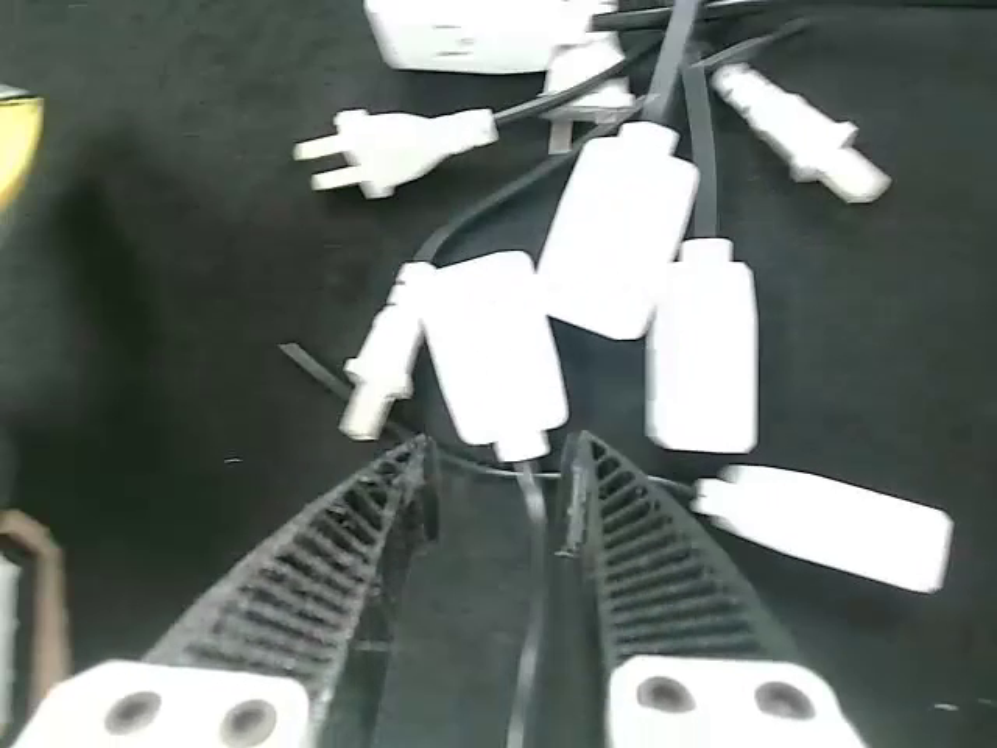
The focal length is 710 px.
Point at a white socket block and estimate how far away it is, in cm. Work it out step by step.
Location: (491, 360)
Edge pixels: (468, 262), (523, 460)
Span in the image = sqrt((523 - 468)^2 + (460 - 262)^2) = 205 px
Actual span ≈ 5.5 cm
Distance from the camera = focal length * actual span / span in the image = 710 * 5.5 / 205 = 19.0 cm
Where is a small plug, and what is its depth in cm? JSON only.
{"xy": [796, 116], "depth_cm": 18.9}
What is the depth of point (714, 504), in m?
0.182
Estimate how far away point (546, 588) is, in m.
0.205
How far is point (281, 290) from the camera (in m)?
0.213
